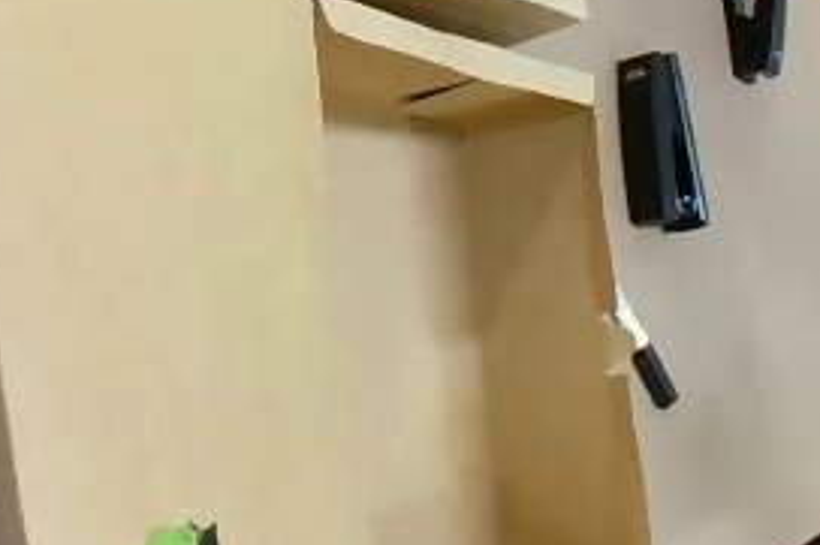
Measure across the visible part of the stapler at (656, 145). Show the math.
True span ≈ 12.0 cm
Edges: (640, 54), (671, 229)
Span in the image = sqrt((671 - 640)^2 + (229 - 54)^2) = 178 px
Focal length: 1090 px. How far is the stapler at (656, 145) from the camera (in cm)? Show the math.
Distance from the camera = focal length * true span / span in the image = 1090 * 12.0 / 178 = 73.5 cm
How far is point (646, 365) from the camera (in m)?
0.68
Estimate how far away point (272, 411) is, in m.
0.27
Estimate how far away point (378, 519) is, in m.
0.46
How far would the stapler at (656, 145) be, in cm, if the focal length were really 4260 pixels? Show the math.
Distance from the camera = focal length * true span / span in the image = 4260 * 12.0 / 178 = 287.2 cm
